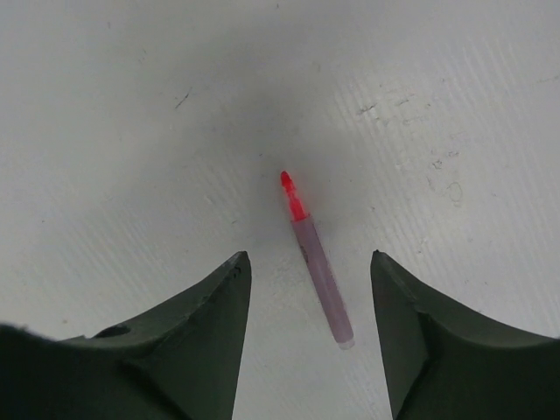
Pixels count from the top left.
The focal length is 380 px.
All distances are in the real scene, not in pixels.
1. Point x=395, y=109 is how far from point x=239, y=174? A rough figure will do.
Roughly 87 millimeters
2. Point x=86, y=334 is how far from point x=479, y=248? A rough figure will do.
Roughly 234 millimeters
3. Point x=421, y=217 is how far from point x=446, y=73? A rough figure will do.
Roughly 75 millimeters
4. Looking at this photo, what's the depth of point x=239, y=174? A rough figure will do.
Roughly 201 millimeters
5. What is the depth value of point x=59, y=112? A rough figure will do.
Roughly 200 millimeters
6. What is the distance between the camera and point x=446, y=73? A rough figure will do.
Roughly 181 millimeters
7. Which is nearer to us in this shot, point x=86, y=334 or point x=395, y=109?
Point x=395, y=109
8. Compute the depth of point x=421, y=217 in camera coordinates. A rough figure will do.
Roughly 200 millimeters
